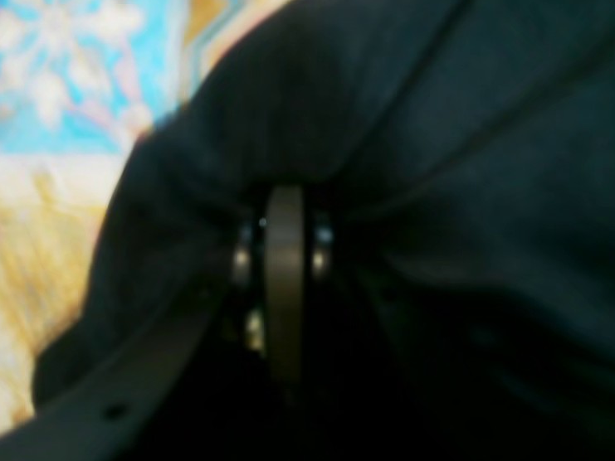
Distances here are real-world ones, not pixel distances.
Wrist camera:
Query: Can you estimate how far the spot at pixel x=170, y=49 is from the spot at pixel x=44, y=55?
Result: About 4.6 cm.
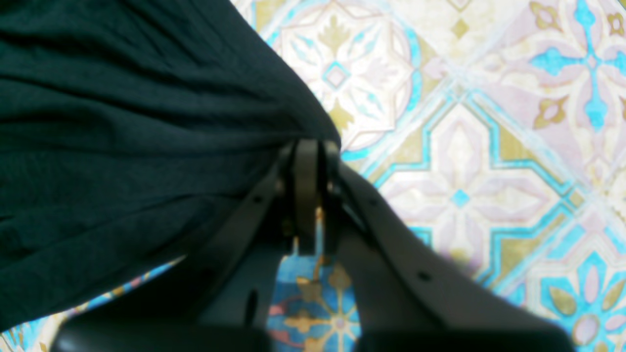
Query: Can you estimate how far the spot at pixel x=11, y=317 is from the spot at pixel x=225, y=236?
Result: About 19.6 cm.
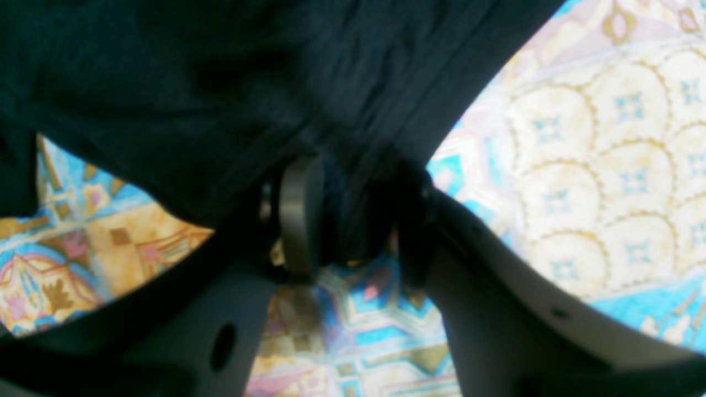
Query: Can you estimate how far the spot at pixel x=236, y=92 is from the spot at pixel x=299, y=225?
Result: About 5.7 cm.
